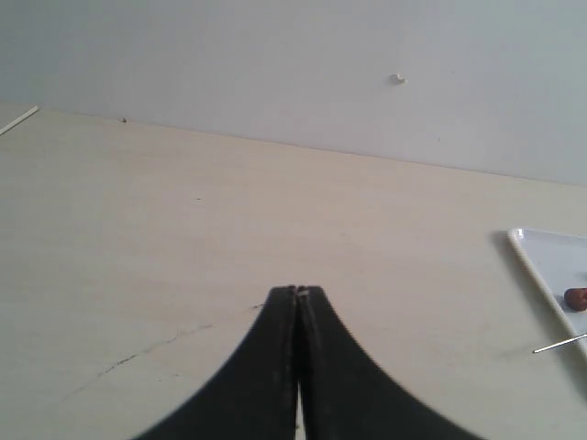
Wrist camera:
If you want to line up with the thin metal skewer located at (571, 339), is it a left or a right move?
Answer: right
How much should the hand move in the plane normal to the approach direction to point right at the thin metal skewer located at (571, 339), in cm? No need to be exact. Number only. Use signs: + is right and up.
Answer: [24, -18]
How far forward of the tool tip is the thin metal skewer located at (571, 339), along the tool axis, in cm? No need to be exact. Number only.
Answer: 23
